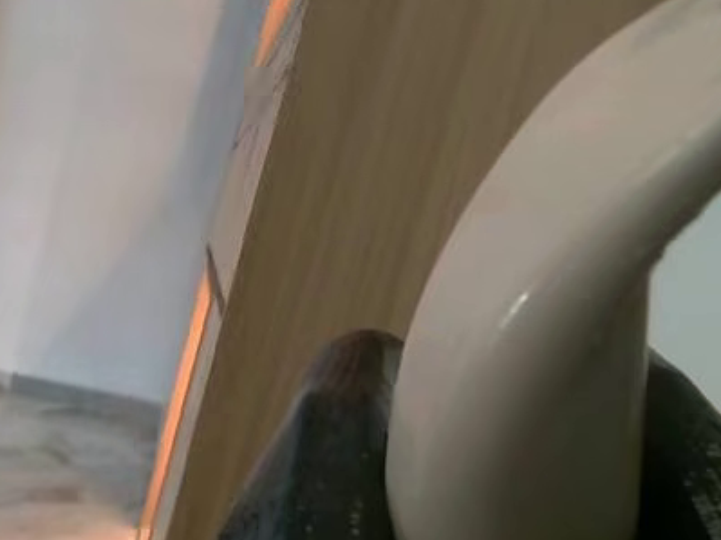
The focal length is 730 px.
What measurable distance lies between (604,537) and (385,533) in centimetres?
1.7

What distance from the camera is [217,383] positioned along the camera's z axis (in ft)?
2.794

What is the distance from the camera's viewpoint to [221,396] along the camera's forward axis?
853 millimetres

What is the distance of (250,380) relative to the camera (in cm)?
85.9

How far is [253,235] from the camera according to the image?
845mm

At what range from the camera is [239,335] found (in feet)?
2.794

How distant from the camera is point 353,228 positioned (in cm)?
86.5

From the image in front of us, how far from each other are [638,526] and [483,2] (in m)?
0.888

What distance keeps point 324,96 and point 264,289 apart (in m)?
0.231

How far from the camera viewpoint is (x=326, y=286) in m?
0.866

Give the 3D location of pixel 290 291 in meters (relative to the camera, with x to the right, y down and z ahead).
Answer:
(-0.082, 0.026, 0.859)

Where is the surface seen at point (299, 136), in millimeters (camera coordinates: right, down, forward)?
(-70, -152, 848)

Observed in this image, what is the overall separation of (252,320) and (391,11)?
1.275 ft

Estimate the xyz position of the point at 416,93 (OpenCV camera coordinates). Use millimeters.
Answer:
(66, -206, 869)

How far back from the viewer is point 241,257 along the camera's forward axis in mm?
845

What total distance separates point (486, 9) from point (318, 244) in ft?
1.107

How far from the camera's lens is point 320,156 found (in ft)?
2.797
